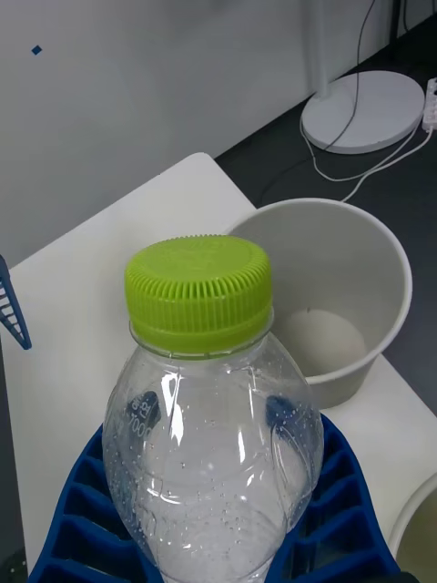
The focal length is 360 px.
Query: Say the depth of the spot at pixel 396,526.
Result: approximately 23.1 cm
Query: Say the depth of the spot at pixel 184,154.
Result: approximately 183.7 cm
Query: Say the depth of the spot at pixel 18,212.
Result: approximately 160.9 cm
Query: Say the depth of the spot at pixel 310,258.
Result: approximately 46.7 cm
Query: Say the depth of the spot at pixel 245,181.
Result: approximately 182.5 cm
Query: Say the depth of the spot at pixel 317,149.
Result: approximately 177.5 cm
